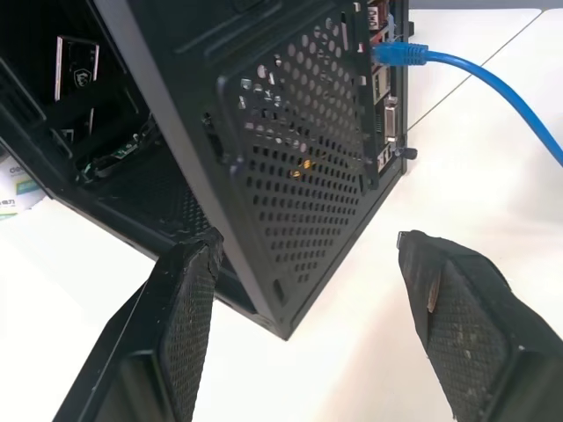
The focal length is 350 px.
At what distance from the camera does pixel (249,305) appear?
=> about 226mm
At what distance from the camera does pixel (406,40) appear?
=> about 235mm
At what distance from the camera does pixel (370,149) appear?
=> about 237mm
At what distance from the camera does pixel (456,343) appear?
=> about 71mm
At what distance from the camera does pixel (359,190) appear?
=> about 245mm
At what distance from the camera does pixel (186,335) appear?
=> about 71mm
